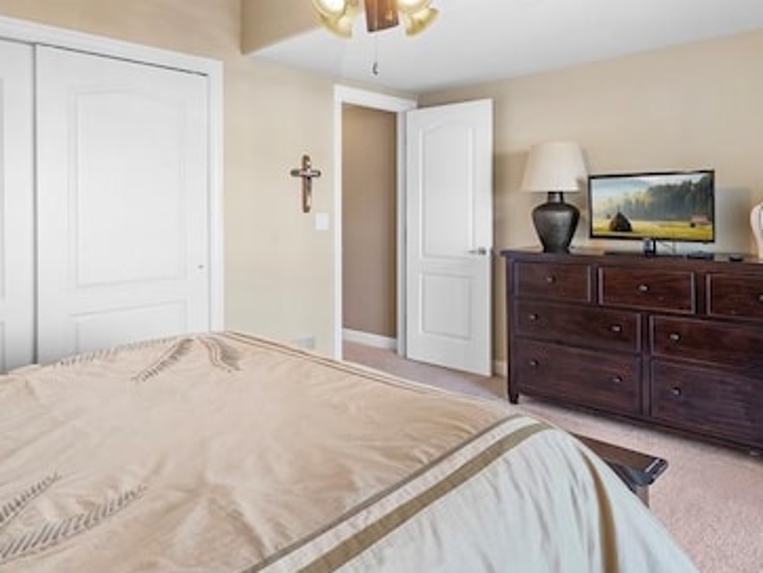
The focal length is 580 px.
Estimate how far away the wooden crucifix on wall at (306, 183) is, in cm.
389.1
